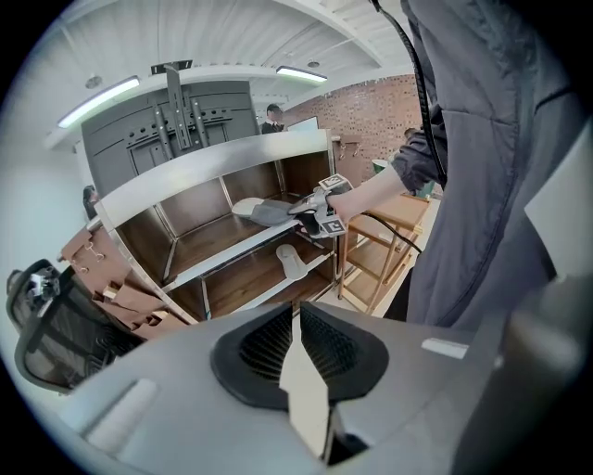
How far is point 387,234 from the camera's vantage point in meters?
0.55

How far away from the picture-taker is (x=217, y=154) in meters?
0.29

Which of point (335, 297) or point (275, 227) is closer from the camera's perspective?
point (275, 227)

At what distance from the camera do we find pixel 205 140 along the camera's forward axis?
61.8 cm

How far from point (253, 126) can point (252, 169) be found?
484 mm

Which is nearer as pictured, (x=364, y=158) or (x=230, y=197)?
(x=230, y=197)

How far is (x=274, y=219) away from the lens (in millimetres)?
474

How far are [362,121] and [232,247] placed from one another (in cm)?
386.6

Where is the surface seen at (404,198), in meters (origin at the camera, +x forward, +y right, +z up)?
(0.830, 0.762, 0.261)

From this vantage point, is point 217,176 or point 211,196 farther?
point 211,196

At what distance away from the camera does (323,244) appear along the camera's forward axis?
0.82 meters

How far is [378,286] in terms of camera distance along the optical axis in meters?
0.61

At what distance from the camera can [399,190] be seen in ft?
0.86

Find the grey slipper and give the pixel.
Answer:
(271, 212)

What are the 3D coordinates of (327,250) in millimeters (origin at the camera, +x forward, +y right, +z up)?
(799, 179, -88)

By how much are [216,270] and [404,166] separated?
101.7 cm

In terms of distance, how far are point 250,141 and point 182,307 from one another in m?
0.58

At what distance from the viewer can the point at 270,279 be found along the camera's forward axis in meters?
0.70
